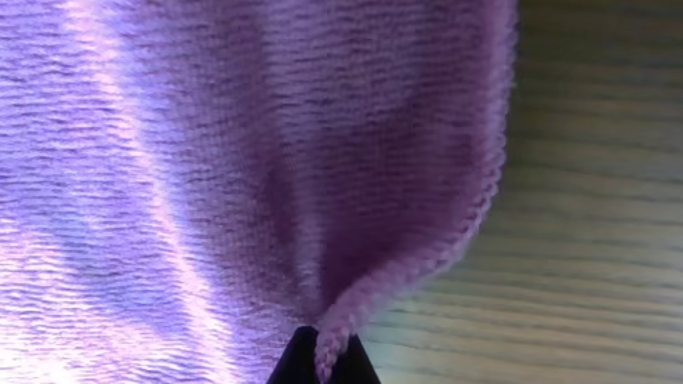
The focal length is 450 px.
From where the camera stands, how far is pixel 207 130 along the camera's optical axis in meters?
0.09

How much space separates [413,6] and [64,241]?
93 millimetres

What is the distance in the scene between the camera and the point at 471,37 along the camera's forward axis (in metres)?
0.08

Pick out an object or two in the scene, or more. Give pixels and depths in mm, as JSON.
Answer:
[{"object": "cloth", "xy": [162, 158], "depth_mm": 92}]

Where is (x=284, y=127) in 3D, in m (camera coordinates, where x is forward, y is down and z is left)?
(0.091, -0.013, 0.012)

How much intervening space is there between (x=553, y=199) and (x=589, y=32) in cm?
3.4

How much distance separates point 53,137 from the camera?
9.2cm

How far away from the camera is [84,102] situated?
0.09 m

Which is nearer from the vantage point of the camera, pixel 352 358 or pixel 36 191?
pixel 352 358

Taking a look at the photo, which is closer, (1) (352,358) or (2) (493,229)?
(1) (352,358)

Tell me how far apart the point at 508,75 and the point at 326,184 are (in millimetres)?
42

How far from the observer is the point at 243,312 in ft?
0.35

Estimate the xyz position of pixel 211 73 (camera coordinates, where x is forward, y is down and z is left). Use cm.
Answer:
(8.6, -2.3, 2.5)

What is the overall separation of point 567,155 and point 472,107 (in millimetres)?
23

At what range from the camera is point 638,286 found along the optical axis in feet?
0.35

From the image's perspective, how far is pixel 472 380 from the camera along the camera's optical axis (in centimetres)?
12.0

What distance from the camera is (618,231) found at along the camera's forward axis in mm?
99
